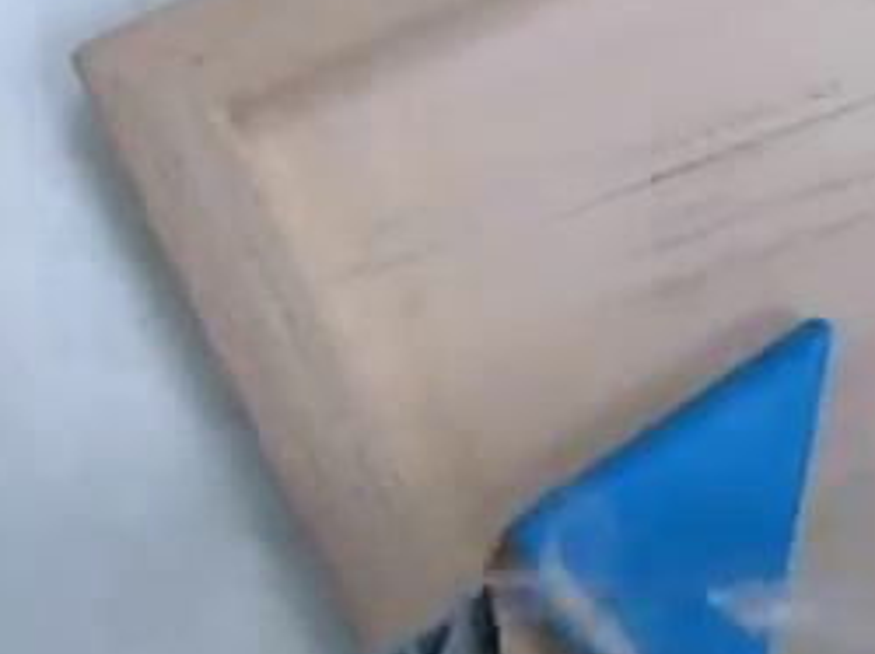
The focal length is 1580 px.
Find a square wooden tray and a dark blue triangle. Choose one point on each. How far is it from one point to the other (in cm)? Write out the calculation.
Square wooden tray: at (491, 166), depth ~ 14.5 cm
Dark blue triangle: at (645, 557), depth ~ 14.5 cm
Difference in the image plane ~ 3.9 cm
Depth difference = 14.5 - 14.5 = 0.0 cm
Distance = sqrt(difference in the image plane**2 + depth difference**2) = sqrt(3.9**2 + 0.0**2) = 3.9 cm
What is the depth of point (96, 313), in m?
0.146
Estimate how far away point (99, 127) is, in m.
0.145
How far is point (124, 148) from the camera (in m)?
0.138
